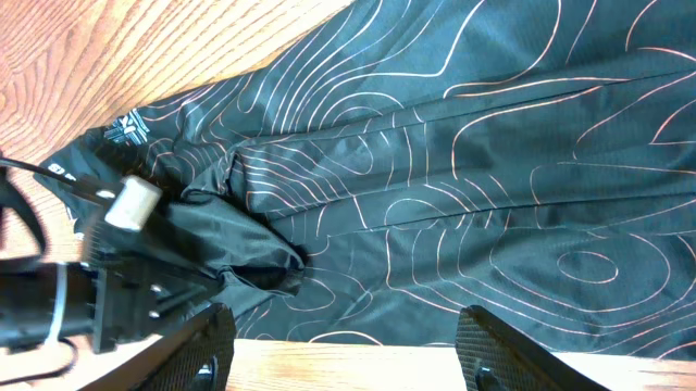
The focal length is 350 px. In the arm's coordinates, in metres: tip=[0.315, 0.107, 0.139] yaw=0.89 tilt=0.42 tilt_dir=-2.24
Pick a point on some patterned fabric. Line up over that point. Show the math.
Patterned fabric: at (452, 146)
Spot straight below the gripper: (440, 164)
Error right in the image ~ 0.006 m
Error up in the image ~ 0.012 m
Image right, in the arm's axes = (cos(yaw), sin(yaw)) = (cos(0.89), sin(0.89)) = (0.629, 0.777)
Image up, in the arm's axes = (-sin(yaw), cos(yaw)) = (-0.777, 0.629)
Move = error right * image right + error up * image up = 0.006 * (0.629, 0.777) + 0.012 * (-0.777, 0.629) = (-0.006, 0.012) m
New position = tip + move = (0.315, 0.107) + (-0.006, 0.012) = (0.309, 0.119) m
Distance to move = sqrt((-0.006)**2 + 0.012**2) = 0.013 m
Lined up already (within 0.02 m)? 0.013 < 0.02, so yes
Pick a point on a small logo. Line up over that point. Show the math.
Small logo: at (128, 130)
Spot straight below the gripper: (440, 164)
Error right in the image ~ -0.282 m
Error up in the image ~ -0.012 m, after correcting for the viewing angle (in raw pixels, the point is above the landing spot)
Image right, in the arm's axes = (cos(yaw), sin(yaw)) = (cos(0.89), sin(0.89)) = (0.629, 0.777)
Image up, in the arm's axes = (-sin(yaw), cos(yaw)) = (-0.777, 0.629)
Move = error right * image right + error up * image up = -0.282 * (0.629, 0.777) + (-0.012) * (-0.777, 0.629) = (-0.168, -0.227) m
New position = tip + move = (0.315, 0.107) + (-0.168, -0.227) = (0.147, -0.120) m
Distance to move = sqrt((-0.168)**2 + (-0.227)**2) = 0.282 m
Lined up already (within 0.02 m)? 0.282 >= 0.02, so no
